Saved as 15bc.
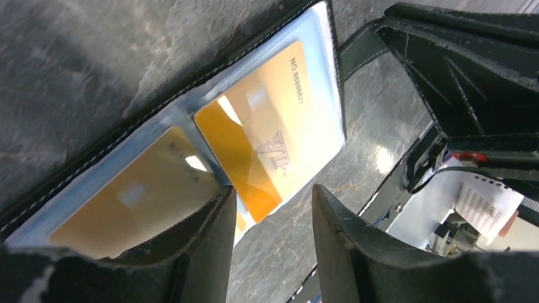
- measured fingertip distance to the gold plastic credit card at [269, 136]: 1.1 inches
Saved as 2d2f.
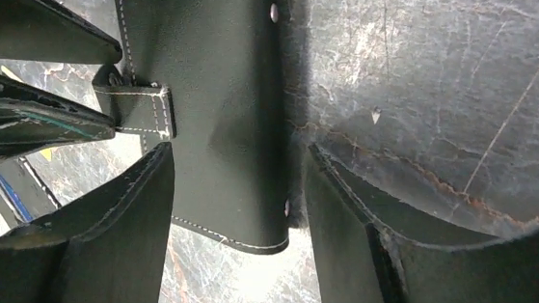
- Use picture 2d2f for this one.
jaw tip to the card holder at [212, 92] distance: 0.9 inches
